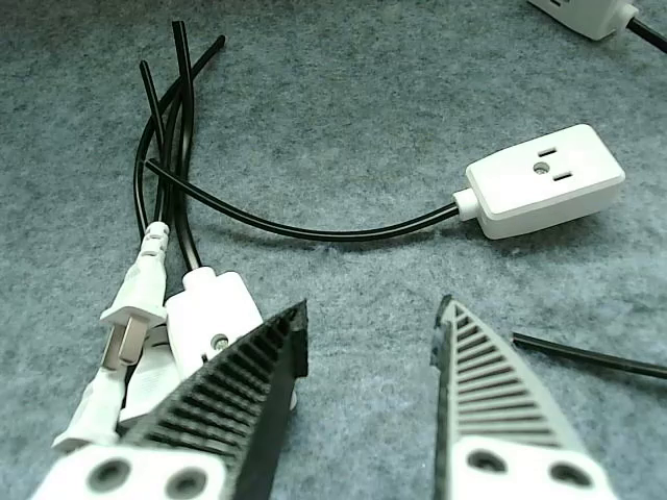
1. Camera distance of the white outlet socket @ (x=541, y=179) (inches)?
Roughly 6.6 in
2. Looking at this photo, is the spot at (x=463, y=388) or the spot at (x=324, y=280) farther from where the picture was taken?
The spot at (x=324, y=280)
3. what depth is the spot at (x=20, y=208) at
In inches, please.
Roughly 8.1 in
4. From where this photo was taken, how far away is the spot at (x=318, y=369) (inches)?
Roughly 6.3 in
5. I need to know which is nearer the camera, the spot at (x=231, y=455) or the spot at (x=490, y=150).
The spot at (x=231, y=455)
